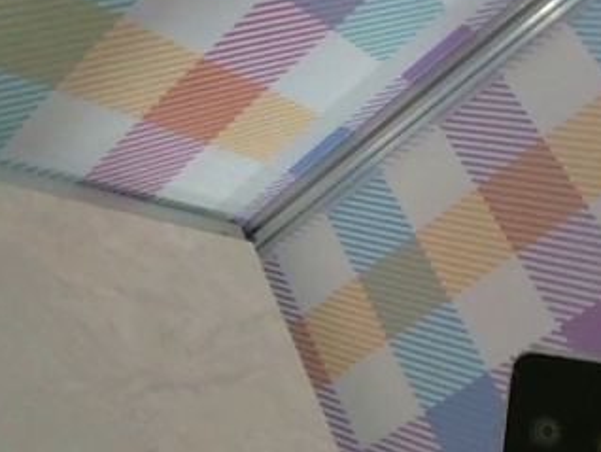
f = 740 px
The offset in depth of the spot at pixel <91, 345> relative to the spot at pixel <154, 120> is -106 mm.
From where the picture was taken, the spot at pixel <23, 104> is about 639 mm away.
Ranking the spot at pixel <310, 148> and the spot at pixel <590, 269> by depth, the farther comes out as the spot at pixel <310, 148>.
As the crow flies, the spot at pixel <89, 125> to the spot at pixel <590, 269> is 484 mm.
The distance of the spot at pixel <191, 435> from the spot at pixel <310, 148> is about 360 mm.
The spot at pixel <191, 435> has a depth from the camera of 622 mm.
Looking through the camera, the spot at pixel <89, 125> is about 688 mm away.
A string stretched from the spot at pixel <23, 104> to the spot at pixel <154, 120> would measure 116 mm.
